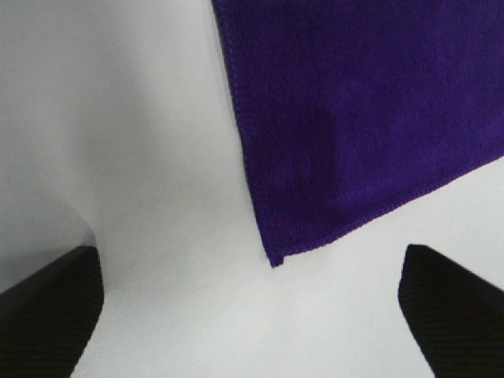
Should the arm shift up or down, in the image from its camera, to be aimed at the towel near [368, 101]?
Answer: up
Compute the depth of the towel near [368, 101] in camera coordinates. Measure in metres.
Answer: ~0.151 metres
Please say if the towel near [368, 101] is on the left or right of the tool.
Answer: right
